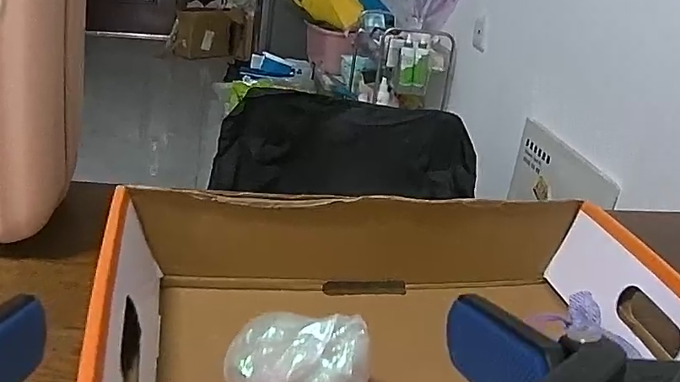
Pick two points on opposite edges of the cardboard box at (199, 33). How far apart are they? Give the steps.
Real span ≈ 37.9 cm
Endpoints: (174, 33), (230, 33)
Apparent span = 230 − 174 = 56 px
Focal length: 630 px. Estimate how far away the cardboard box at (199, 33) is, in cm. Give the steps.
Depth = focal length × real span ÷ apparent span = 630 × 37.9 ÷ 56 = 426.4 cm
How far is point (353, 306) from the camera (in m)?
0.398
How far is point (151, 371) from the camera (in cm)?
31.0
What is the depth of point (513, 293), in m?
0.422
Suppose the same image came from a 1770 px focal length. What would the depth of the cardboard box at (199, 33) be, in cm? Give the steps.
Depth = focal length × real span ÷ apparent span = 1770 × 37.9 ÷ 56 = 1197.9 cm
